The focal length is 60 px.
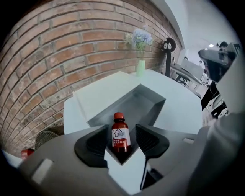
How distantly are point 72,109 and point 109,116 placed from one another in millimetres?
188

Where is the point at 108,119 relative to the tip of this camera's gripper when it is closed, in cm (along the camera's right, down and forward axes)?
(-5.9, 2.5, 8.4)

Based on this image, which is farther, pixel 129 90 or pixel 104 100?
pixel 129 90

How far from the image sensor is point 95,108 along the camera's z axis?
14.6cm

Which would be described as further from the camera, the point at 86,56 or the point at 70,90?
the point at 70,90

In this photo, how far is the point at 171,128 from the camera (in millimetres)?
160

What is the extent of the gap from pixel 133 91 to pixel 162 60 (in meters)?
0.871

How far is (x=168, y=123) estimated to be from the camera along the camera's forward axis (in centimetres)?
17.4

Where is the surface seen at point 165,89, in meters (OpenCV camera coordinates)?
(0.277, -0.050, 0.321)

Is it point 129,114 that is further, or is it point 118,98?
point 129,114

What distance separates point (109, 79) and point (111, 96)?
10.3 cm

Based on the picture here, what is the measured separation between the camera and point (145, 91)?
23.9 centimetres

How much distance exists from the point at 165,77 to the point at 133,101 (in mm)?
448

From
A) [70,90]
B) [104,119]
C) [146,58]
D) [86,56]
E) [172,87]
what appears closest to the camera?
[104,119]

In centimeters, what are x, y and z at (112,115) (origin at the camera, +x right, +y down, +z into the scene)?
(-3.6, 6.7, 20.4)

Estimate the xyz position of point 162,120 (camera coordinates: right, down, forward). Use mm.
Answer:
(150, 88, 186)

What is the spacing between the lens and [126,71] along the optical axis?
437 millimetres

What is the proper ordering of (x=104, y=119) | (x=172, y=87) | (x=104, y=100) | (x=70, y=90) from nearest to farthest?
1. (x=104, y=100)
2. (x=104, y=119)
3. (x=70, y=90)
4. (x=172, y=87)

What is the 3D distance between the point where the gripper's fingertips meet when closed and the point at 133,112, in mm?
106

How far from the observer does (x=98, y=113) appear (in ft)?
0.452

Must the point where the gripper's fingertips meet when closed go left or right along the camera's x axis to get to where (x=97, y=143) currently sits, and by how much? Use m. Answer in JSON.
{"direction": "left", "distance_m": 0.047}

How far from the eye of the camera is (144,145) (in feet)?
0.257

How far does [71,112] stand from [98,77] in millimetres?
242

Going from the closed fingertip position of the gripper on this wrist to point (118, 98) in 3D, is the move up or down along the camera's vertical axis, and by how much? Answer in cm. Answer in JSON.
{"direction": "up", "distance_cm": 5.0}

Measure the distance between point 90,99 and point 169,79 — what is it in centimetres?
62.1

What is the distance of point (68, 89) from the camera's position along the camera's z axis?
25.0 centimetres

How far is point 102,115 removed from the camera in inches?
7.64
